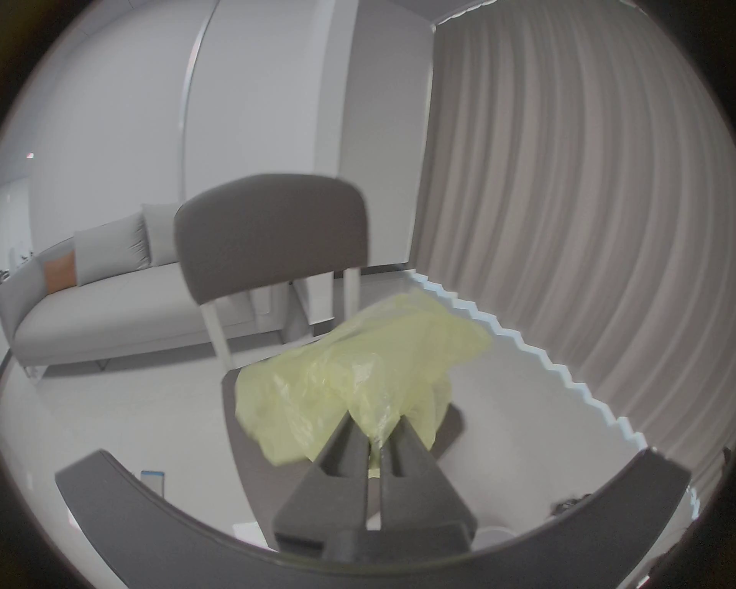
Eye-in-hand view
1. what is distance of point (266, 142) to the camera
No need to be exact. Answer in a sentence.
The depth is 1.08 meters.
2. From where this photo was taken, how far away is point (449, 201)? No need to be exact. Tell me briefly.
1.54 meters.
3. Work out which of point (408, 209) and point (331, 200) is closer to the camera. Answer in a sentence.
Point (331, 200) is closest.
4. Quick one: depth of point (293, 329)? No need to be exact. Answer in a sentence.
The camera is 1.17 meters from point (293, 329).
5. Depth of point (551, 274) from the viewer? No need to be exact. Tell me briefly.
Approximately 0.95 meters.
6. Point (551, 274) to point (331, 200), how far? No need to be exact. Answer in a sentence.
My estimate is 1.34 meters.
